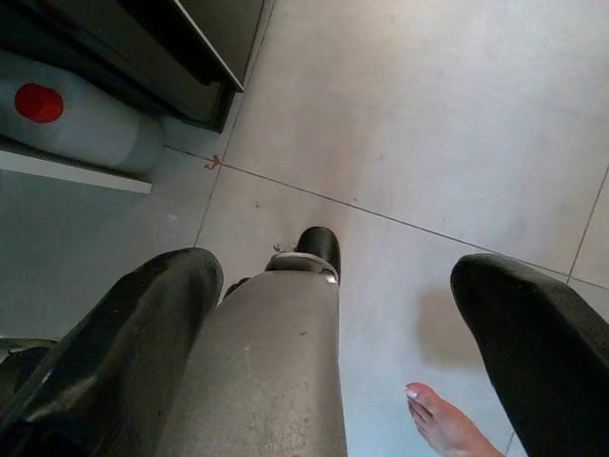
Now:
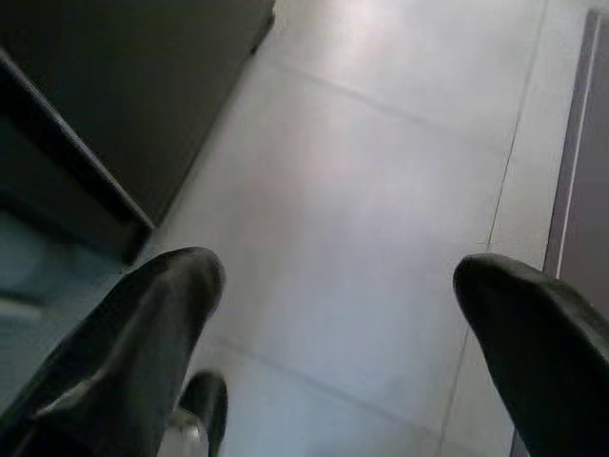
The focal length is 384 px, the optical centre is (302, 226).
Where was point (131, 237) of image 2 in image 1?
[216, 100]
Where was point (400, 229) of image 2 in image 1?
[522, 49]
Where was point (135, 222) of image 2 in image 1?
[219, 82]
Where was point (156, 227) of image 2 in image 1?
[242, 85]
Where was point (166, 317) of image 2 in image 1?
on the gripper
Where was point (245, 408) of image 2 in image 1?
[357, 260]
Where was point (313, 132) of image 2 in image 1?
out of view
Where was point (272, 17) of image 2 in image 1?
out of view
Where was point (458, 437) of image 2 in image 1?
[587, 276]
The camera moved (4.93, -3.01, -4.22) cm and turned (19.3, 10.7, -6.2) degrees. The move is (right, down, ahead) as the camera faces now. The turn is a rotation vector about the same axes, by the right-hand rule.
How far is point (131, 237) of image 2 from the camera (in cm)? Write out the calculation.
Same point in image 1: (216, 100)
Lens distortion: small
Without the rotation = (216, 100) rotated by (-19.3, -10.7, 6.2) degrees = (151, 218)
Disparity in x = 151 − 131 = 20 px
Pixels from centre = 151 − 302 = -151 px
Depth = (focal length × move right − pixels from centre × move ahead) / disparity = (384 × 4.93 − (-151) × (-4.22)) / 20 = (1893.12 − 637.22) / 20 = 1255.9 / 20 = 62.8 cm
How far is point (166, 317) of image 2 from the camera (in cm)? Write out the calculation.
Same point in image 1: it moves with the camera, so can't triangulate
Depth ≈ 7.3 cm
